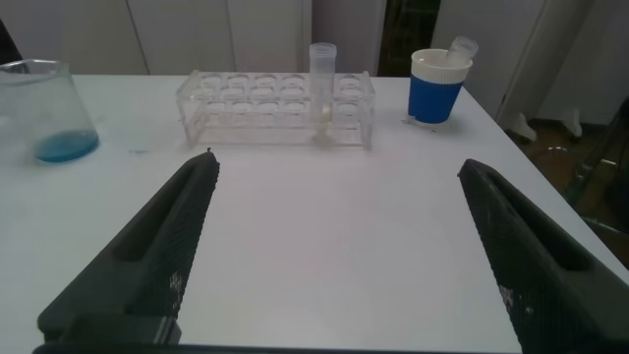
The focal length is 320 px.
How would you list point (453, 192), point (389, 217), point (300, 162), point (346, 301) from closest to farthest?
1. point (346, 301)
2. point (389, 217)
3. point (453, 192)
4. point (300, 162)

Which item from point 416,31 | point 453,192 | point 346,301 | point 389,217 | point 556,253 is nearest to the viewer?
point 556,253

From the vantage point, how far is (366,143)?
410 millimetres

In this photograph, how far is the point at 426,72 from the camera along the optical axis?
1.336 feet

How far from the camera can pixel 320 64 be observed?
361 millimetres

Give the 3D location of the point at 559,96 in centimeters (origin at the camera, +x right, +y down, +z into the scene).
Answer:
(135.7, -46.0, 172.8)

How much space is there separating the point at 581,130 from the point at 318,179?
197.6 cm

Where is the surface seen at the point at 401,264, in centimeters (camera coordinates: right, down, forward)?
(7.8, 7.3, 27.9)

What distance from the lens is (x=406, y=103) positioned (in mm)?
516

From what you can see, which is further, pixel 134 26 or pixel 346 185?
pixel 134 26

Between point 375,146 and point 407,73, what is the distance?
238.7cm

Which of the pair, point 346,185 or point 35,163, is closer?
point 346,185

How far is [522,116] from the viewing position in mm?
1677

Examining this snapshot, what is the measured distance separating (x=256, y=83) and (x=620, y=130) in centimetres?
106.0

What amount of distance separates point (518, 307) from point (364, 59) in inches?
48.93

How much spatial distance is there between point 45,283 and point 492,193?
1.096 feet

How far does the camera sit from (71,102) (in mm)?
371

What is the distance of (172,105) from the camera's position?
51.0 cm

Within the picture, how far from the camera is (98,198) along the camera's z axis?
344mm

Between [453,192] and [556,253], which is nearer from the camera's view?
[556,253]

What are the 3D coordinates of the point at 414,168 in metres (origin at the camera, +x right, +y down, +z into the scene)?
(0.123, -0.015, 0.382)

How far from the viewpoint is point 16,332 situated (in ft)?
0.762

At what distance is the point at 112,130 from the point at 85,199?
14.9cm
